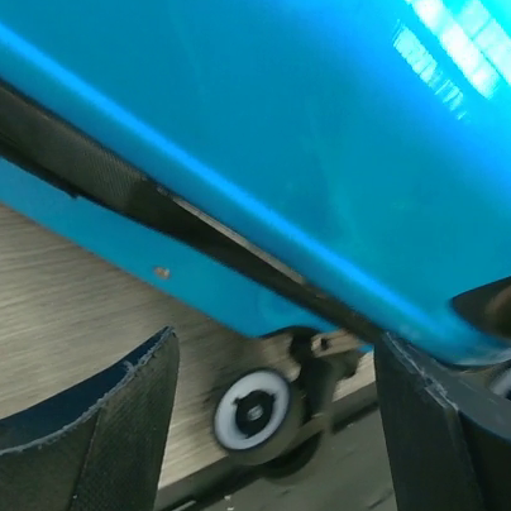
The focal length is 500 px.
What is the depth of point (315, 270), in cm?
16.4
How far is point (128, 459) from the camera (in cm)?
9.9
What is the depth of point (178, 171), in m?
0.143
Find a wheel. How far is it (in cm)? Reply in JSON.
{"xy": [258, 419], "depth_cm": 26.9}
